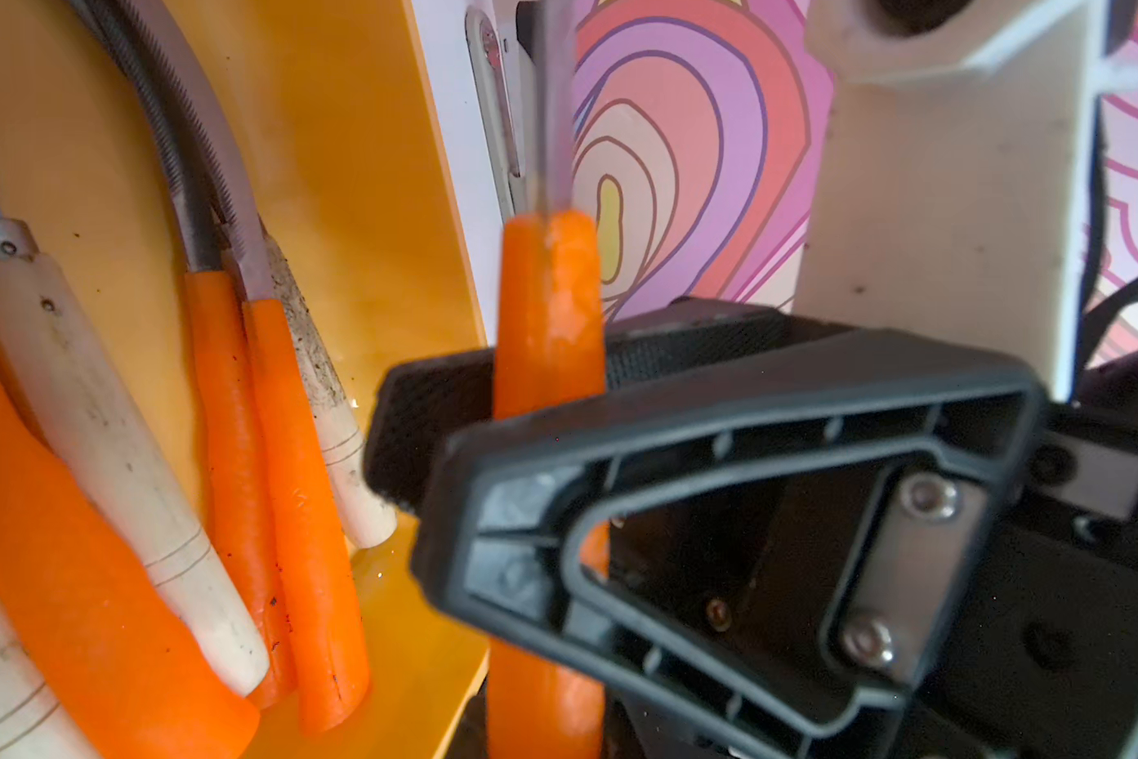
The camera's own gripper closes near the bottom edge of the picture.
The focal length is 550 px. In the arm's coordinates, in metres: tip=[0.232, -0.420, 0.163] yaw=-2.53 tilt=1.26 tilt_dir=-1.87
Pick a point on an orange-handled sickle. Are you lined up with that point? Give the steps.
Orange-handled sickle: at (116, 655)
Where the gripper would land if it went straight down: (534, 728)
Offset right in the picture: about -0.001 m
Offset up in the picture: about 0.002 m
Picture right, in the arm's axes = (cos(yaw), sin(yaw)) = (cos(-2.53), sin(-2.53)) = (-0.819, -0.574)
Picture up, in the arm's axes = (-sin(yaw), cos(yaw)) = (0.574, -0.819)
Move = offset right * picture right + offset up * picture up = -0.001 * (-0.819, -0.574) + 0.002 * (0.574, -0.819) = (0.002, -0.001) m
Target = tip + move = (0.232, -0.420) + (0.002, -0.001) = (0.234, -0.421) m
Length of the move = sqrt(0.002^2 + (-0.001)^2) = 0.002 m
Lined up (within 0.02 m)? 0.002 < 0.02, so yes
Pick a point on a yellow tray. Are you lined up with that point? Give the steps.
Yellow tray: at (296, 11)
Where the gripper would land if it went straight down: (534, 728)
Offset right in the picture: about 0.040 m (as if seen from straight overhead; perspective puts the point's pixel left of the landing spot)
Offset up in the picture: about 0.209 m
Picture right, in the arm's axes = (cos(yaw), sin(yaw)) = (cos(-2.53), sin(-2.53)) = (-0.819, -0.574)
Picture up, in the arm's axes = (-sin(yaw), cos(yaw)) = (0.574, -0.819)
Move = offset right * picture right + offset up * picture up = 0.040 * (-0.819, -0.574) + 0.209 * (0.574, -0.819) = (0.087, -0.194) m
Target = tip + move = (0.232, -0.420) + (0.087, -0.194) = (0.319, -0.614) m
Length of the move = sqrt(0.087^2 + (-0.194)^2) = 0.213 m
Lined up (within 0.02 m)? 0.213 >= 0.02, so no
